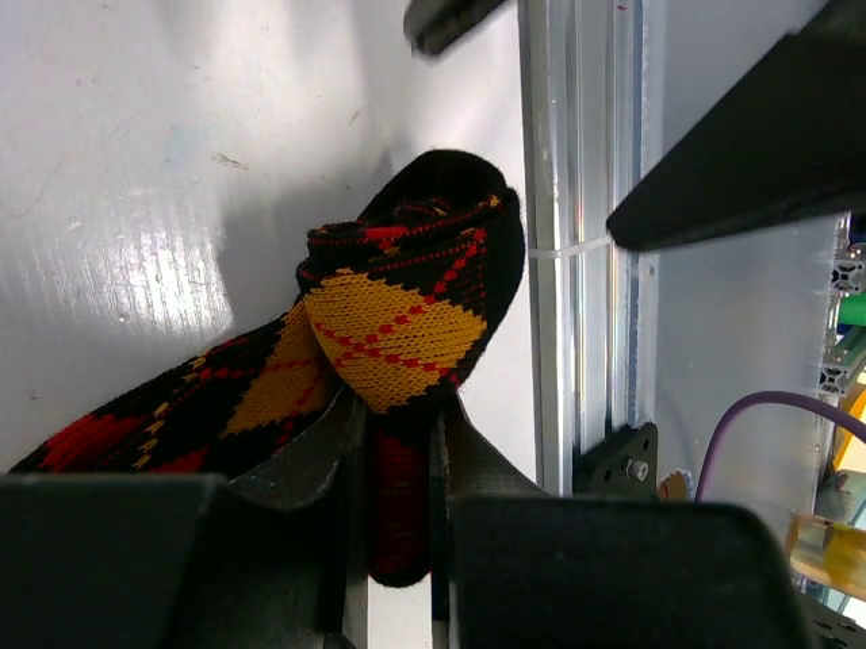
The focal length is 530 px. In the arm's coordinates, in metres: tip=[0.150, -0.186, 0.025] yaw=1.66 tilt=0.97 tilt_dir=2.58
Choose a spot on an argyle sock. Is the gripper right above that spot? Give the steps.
Argyle sock: at (410, 284)
Going straight down, the gripper lands at: (365, 375)
Gap right in the picture ≈ -0.021 m (measured in the arm's xy plane; from this camera angle, the point appears right of the landing spot)
Gap up in the picture ≈ 0.033 m
Picture right, in the arm's axes = (cos(yaw), sin(yaw)) = (cos(1.66), sin(1.66)) = (-0.089, 0.996)
Picture up, in the arm's axes = (-sin(yaw), cos(yaw)) = (-0.996, -0.089)
Move = gap right × picture right + gap up × picture up = -0.021 × (-0.089, 0.996) + 0.033 × (-0.996, -0.089) = (-0.031, -0.024) m
Goal = tip + move = (0.150, -0.186) + (-0.031, -0.024) = (0.119, -0.210) m
Length of the move = √((-0.031)² + (-0.024)²) = 0.039 m
Lined up (within 0.02 m)? 0.039 ≥ 0.02, so no
